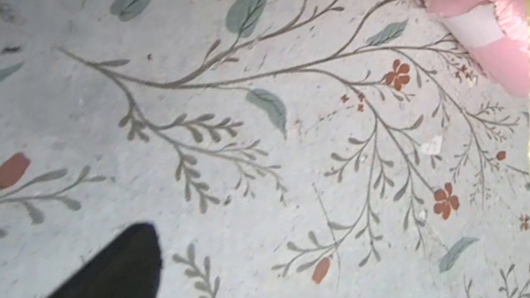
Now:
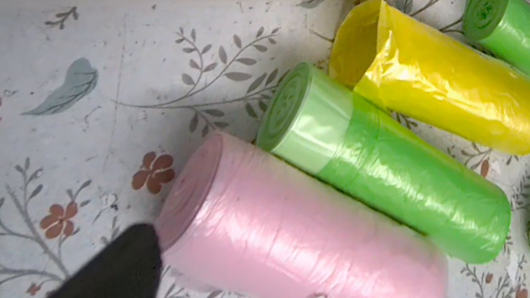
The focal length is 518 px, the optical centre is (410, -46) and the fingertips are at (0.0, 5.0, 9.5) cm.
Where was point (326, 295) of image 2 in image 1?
[495, 5]
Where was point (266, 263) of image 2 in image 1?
out of view
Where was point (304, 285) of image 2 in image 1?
out of view
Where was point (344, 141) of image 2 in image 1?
out of view
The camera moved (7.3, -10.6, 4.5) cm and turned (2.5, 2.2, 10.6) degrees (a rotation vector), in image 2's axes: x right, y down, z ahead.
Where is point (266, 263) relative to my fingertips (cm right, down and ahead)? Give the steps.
In image 1: out of view, so can't triangulate
Depth ~ 20.6 cm
Right of the camera ~ -5.8 cm
Down from the camera ~ 11.5 cm
Offset = (right, down, depth) - fingertips = (-5.8, 11.5, 20.6) - (0.0, 5.0, 9.5) = (-5.8, 6.5, 11.1) cm
Is that point where the fingertips would close? no
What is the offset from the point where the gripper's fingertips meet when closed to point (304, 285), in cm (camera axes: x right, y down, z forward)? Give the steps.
In image 1: out of view, so can't triangulate
Depth ~ 21.4 cm
Right of the camera ~ -4.4 cm
Down from the camera ~ 12.8 cm
Offset = (right, down, depth) - fingertips = (-4.4, 12.8, 21.4) - (0.0, 5.0, 9.5) = (-4.4, 7.8, 11.9) cm
Is that point where the fingertips would close? no
